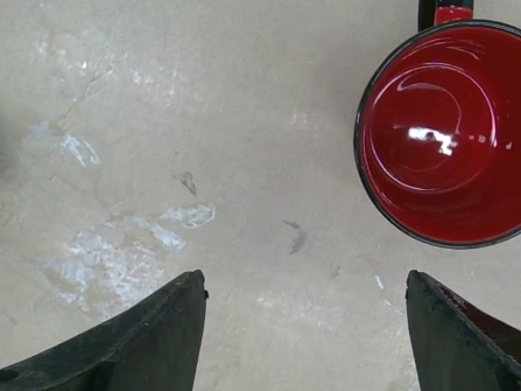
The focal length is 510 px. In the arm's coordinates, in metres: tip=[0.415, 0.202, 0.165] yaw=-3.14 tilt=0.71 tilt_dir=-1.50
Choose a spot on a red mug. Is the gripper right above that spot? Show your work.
Red mug: at (469, 109)
Spot straight below the gripper: (319, 238)
Offset right in the image ≈ 0.080 m
Offset up in the image ≈ 0.072 m
Image right, in the arm's axes = (cos(yaw), sin(yaw)) = (cos(-3.14), sin(-3.14)) = (-1.000, -0.002)
Image up, in the arm's axes = (-sin(yaw), cos(yaw)) = (0.002, -1.000)
Move = offset right × image right + offset up × image up = 0.080 × (-1.000, -0.002) + 0.072 × (0.002, -1.000) = (-0.080, -0.072) m
Target = tip + move = (0.415, 0.202) + (-0.080, -0.072) = (0.335, 0.130) m
Distance to move = √((-0.080)² + (-0.072)²) = 0.108 m
Lined up (within 0.02 m)? 0.108 ≥ 0.02, so no
